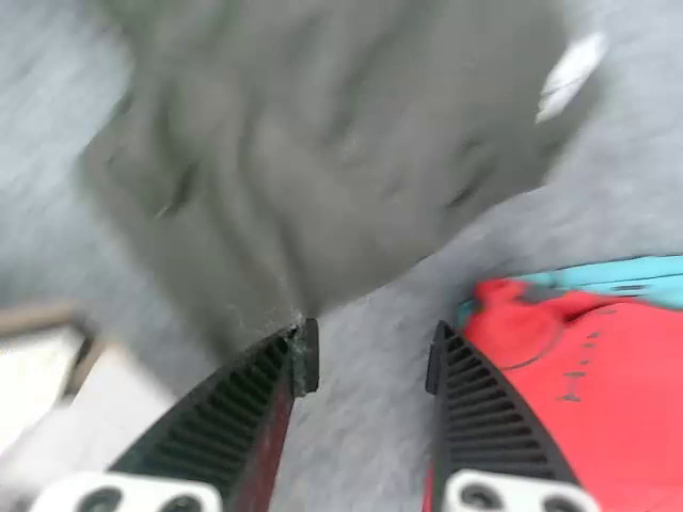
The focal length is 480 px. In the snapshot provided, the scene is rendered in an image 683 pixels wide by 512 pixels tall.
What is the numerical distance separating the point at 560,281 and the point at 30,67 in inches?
10.31

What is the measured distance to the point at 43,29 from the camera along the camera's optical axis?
0.596ft

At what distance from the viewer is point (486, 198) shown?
24.6 cm

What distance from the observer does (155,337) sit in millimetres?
219

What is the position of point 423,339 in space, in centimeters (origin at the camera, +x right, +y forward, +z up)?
(4.5, 25.7, -4.7)

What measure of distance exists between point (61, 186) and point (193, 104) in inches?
2.47

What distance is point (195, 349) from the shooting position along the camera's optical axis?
0.225 m

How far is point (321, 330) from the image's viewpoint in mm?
241

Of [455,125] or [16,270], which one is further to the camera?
[455,125]

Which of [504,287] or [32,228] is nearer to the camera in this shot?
[32,228]

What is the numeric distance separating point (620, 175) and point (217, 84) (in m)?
0.214

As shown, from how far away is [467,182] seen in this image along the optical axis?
24.1 cm

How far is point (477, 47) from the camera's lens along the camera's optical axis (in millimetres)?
225

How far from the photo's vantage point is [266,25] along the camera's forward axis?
201mm

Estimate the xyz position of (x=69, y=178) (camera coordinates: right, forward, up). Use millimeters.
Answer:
(-109, 196, 30)

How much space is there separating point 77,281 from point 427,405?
18.6cm

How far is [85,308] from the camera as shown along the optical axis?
20.9 cm

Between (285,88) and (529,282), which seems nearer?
(285,88)

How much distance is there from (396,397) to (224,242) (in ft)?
0.410

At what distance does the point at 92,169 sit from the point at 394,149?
13.1 cm

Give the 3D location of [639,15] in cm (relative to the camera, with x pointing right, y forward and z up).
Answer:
(15.2, 24.2, 11.9)
